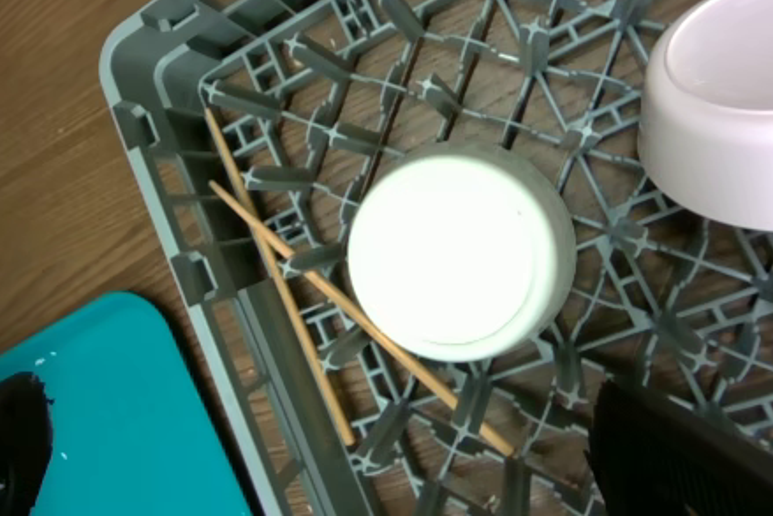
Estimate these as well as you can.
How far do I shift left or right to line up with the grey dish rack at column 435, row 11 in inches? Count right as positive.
+2.8
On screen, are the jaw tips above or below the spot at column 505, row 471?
above
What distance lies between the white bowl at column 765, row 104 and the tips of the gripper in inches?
8.3
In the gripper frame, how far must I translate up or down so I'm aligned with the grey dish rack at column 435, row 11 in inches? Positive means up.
+1.1
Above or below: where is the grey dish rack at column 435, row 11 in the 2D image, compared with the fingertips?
above
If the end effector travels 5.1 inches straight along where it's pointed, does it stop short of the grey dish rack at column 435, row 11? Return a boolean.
true
